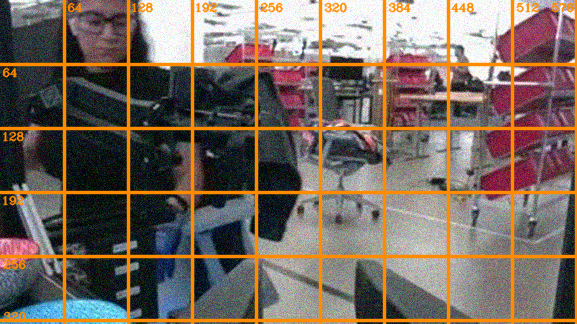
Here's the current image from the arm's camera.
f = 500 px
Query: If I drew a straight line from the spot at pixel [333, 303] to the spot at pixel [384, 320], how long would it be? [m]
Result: Roughly 2.47 m in a straight line.
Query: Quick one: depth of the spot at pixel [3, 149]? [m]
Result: Close to 0.69 m.
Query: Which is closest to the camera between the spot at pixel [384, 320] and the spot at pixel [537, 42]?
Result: Looks like the spot at pixel [384, 320].
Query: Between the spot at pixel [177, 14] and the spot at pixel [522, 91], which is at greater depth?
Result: the spot at pixel [177, 14]
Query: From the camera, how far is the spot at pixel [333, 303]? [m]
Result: It's 2.46 m away.
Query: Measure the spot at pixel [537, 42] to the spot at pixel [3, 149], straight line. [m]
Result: Around 3.72 m, point to point.
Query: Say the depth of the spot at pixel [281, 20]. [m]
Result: Maybe 5.28 m.
